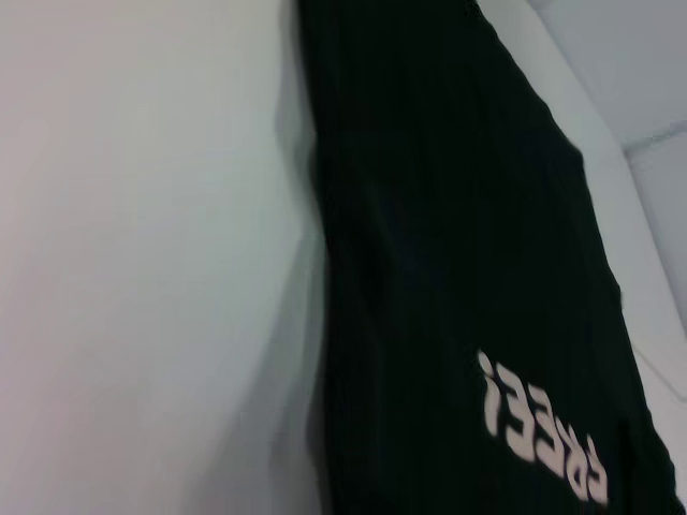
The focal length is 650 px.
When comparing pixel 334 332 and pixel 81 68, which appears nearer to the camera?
pixel 81 68

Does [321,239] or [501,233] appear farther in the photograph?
[501,233]

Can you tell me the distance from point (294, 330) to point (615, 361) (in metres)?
0.442

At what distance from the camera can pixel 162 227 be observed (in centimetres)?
21.4

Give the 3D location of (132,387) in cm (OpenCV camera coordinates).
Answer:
(-5.6, 3.5, 18.2)

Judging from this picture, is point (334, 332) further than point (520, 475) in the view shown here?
No

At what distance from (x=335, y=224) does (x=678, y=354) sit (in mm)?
789

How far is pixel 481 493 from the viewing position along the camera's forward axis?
0.312m

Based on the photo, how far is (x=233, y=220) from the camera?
0.245 m

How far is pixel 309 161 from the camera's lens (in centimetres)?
30.7

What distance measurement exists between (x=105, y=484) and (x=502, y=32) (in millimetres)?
722

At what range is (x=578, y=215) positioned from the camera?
2.268 feet

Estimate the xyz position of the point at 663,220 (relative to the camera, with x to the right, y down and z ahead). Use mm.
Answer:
(559, -71, 1128)

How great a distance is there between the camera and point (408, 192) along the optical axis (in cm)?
37.5

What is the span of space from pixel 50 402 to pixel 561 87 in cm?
92.6

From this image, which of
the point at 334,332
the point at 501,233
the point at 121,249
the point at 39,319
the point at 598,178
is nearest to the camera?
the point at 39,319

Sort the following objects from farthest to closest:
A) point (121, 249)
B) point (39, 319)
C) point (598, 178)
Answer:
point (598, 178)
point (121, 249)
point (39, 319)

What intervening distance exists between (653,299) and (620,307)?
0.855ft

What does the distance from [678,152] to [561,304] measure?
31.05 inches

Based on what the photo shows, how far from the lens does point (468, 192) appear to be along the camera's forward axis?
455 millimetres

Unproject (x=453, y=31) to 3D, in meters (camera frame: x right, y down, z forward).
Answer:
(0.101, -0.198, 0.566)

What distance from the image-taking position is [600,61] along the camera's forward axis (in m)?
1.077

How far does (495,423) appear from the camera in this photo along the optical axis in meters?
0.350
